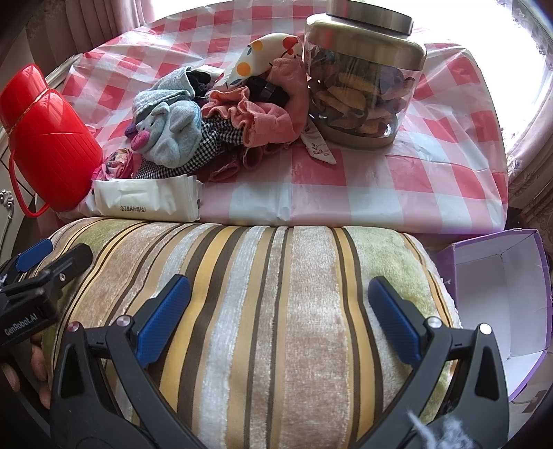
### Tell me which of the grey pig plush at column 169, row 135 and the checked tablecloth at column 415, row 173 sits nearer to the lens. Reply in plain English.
Comparing the grey pig plush at column 169, row 135 and the checked tablecloth at column 415, row 173, the smaller distance from the camera belongs to the grey pig plush.

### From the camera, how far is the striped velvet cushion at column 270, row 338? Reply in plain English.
Seen from the camera, the striped velvet cushion at column 270, row 338 lies at a depth of 8.9 centimetres.

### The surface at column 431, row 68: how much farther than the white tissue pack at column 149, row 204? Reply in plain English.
The offset in depth of the surface at column 431, row 68 relative to the white tissue pack at column 149, row 204 is 7.2 centimetres.

